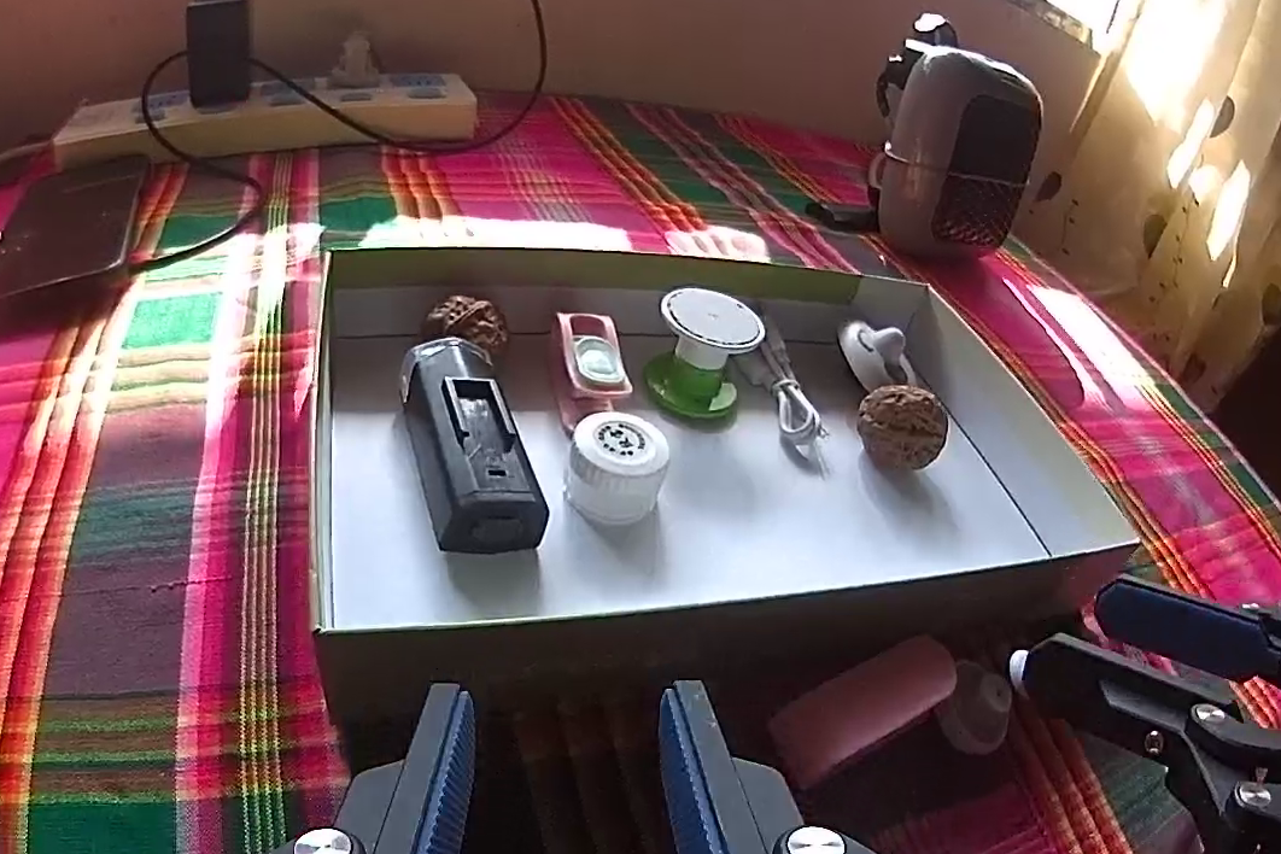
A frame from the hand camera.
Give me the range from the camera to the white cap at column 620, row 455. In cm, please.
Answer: About 19.7 cm.
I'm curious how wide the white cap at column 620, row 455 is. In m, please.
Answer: About 0.025 m.
